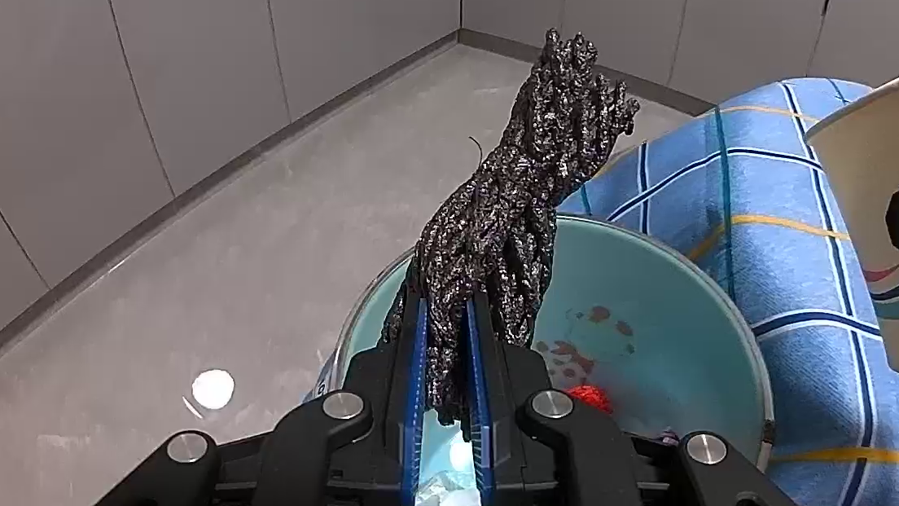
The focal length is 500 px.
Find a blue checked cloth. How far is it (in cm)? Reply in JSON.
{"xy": [778, 251], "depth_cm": 24.9}
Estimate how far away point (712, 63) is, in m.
1.364
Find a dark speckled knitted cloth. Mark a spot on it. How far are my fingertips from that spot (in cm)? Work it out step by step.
Where the fingertips would meet: pixel (442, 316), depth ≈ 13.1 cm
Dark speckled knitted cloth: pixel (489, 235), depth ≈ 12.5 cm
Ahead = object depth - fingertip depth = 12.5 - 13.1 = -0.6 cm
Right of the fingertips ≈ 1.2 cm
Down from the fingertips ≈ -2.2 cm
Distance = √(ahead² + right² + down²) = √((-0.6)² + 1.2² + (-2.2)²) = 2.6 cm
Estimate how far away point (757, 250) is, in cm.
25.5
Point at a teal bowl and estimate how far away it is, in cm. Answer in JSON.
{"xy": [634, 320], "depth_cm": 30.9}
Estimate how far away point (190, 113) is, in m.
1.048
